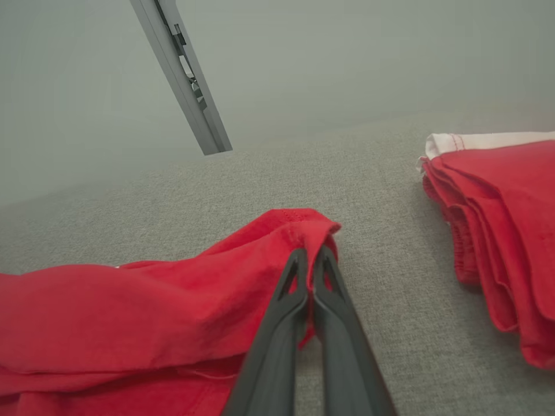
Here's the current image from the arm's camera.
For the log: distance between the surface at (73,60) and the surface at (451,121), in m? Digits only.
0.693

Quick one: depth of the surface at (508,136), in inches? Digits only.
6.5

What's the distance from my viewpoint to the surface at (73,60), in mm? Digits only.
610

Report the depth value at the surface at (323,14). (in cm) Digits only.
52.4

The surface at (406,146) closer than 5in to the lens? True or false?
false

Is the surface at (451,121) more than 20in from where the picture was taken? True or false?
false

